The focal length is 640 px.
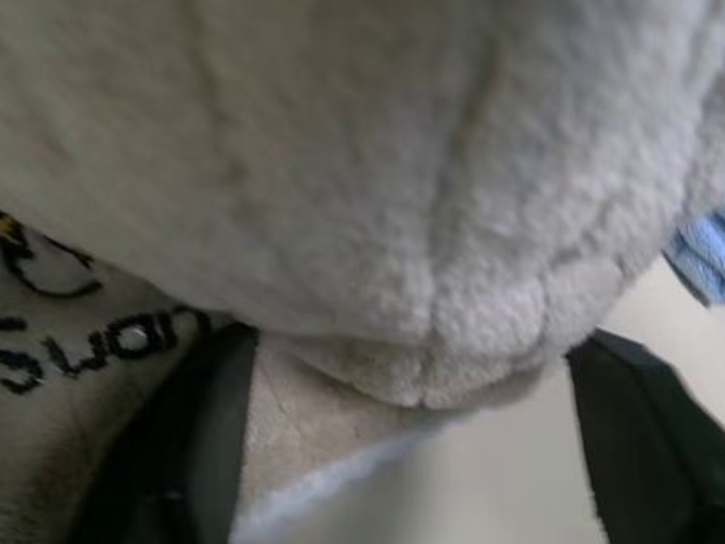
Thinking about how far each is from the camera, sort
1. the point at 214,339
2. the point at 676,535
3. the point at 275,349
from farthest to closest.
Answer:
1. the point at 275,349
2. the point at 214,339
3. the point at 676,535

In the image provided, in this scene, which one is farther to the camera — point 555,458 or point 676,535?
point 555,458

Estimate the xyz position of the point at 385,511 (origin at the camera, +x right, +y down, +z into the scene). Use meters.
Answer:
(0.006, 0.059, 0.155)

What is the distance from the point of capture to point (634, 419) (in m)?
0.097

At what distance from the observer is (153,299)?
13.5cm

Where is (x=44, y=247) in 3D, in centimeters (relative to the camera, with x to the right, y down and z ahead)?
(-6.5, -0.5, 12.7)

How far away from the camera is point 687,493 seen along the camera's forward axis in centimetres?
8.0

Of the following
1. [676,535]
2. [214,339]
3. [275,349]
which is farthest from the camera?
[275,349]

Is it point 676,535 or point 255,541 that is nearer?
point 676,535

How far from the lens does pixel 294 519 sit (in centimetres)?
14.0

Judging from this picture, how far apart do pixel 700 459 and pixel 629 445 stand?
1.6cm

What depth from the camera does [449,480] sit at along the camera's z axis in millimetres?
171

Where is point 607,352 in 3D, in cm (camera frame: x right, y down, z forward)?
(4.2, 1.4, 10.9)

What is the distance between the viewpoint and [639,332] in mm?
262

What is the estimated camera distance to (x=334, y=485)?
0.149 meters

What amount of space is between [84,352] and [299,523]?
0.060 meters

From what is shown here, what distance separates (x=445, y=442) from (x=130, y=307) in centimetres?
9.4

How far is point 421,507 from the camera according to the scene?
0.530 feet

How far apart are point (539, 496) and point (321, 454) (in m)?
0.078

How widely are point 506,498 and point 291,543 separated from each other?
72 millimetres

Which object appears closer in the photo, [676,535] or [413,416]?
[676,535]

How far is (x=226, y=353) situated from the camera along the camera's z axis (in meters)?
0.108
